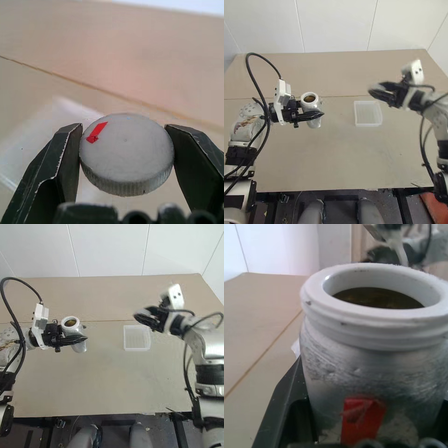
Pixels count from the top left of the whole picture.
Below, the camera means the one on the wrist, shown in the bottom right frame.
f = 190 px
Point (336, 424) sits 5.9 centimetres from the camera.
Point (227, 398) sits 27.5 centimetres from the camera.
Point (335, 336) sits 5.3 centimetres from the camera.
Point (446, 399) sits 6.2 centimetres from the camera.
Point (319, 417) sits 6.1 centimetres from the camera.
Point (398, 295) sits 6.4 centimetres from the camera.
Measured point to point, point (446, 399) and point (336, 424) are 3.9 centimetres apart.
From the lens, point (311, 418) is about 6.3 centimetres away.
